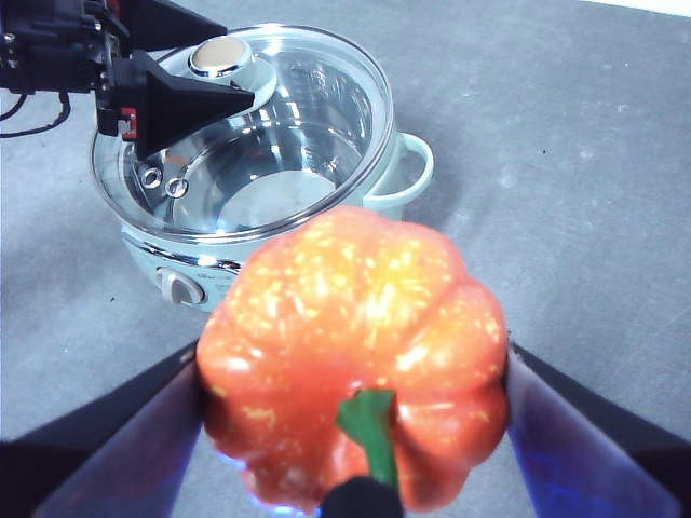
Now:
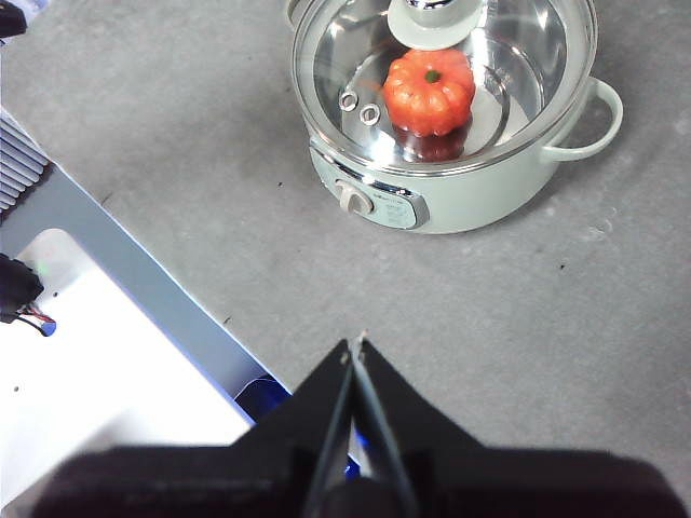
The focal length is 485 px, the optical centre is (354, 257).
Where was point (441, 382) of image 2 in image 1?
hidden
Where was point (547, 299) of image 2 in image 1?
hidden
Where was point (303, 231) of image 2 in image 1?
[141, 346]
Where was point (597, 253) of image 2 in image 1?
hidden
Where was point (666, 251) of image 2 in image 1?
[521, 294]
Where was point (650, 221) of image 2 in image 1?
[499, 268]
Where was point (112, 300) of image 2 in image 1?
out of view
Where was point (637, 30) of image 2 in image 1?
[448, 111]
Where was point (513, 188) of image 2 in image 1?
hidden
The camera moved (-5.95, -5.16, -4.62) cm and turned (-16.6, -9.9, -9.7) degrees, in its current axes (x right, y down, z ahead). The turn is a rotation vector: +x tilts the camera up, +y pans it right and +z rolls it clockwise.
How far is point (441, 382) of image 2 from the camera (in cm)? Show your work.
Same point in image 1: hidden, so can't triangulate
Depth ~ 43.9 cm
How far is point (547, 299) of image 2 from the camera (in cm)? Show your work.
Same point in image 1: hidden, so can't triangulate
Depth ~ 44.4 cm
